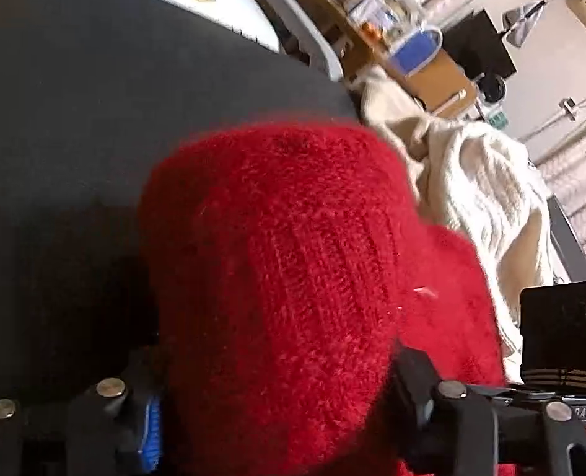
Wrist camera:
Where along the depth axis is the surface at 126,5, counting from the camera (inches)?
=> 10.1 in
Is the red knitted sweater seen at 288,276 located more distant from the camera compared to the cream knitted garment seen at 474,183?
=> Nope
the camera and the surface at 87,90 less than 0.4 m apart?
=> Yep
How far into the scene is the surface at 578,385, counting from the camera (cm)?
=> 19.8 cm
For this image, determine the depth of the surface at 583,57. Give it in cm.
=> 221.5 cm
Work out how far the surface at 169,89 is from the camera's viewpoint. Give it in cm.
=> 24.2 cm
